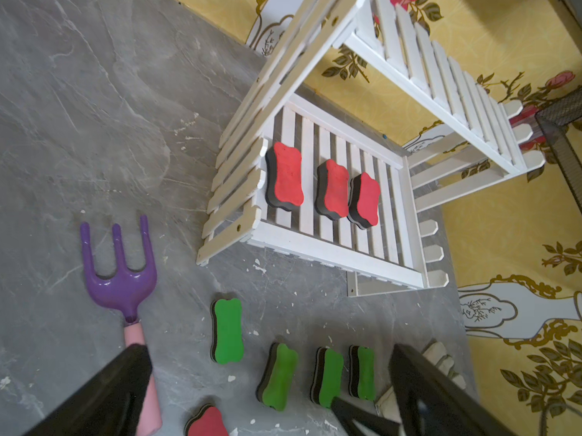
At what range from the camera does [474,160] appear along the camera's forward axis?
379 mm

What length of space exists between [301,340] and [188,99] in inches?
16.15

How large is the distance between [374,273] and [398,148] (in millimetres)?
603

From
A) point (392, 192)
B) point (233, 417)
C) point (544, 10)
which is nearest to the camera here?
point (233, 417)

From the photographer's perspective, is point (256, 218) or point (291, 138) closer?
point (256, 218)

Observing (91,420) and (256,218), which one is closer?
(91,420)

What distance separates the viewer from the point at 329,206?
309 mm

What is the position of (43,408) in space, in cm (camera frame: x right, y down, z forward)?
(-23.1, 16.7, 22.0)

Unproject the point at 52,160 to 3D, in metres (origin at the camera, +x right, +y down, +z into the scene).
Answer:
(-0.284, -0.064, 0.276)

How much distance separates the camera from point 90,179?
295mm

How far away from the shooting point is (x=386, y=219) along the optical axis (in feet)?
1.323

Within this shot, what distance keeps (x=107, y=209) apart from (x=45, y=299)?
0.107 meters

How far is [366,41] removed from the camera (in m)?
0.194

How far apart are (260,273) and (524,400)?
0.687 meters

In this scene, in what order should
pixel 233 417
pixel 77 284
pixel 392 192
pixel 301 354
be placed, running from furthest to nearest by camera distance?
pixel 392 192 > pixel 301 354 > pixel 233 417 > pixel 77 284

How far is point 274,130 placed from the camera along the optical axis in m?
0.335

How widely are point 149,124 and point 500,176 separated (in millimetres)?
478

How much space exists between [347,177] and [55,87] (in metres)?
0.394

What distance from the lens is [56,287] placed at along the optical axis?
24.8cm

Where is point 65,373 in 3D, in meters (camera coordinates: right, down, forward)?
(-0.224, 0.145, 0.235)

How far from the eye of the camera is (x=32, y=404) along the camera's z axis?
0.709ft

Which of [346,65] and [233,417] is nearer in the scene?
[233,417]

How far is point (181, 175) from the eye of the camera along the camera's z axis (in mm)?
368
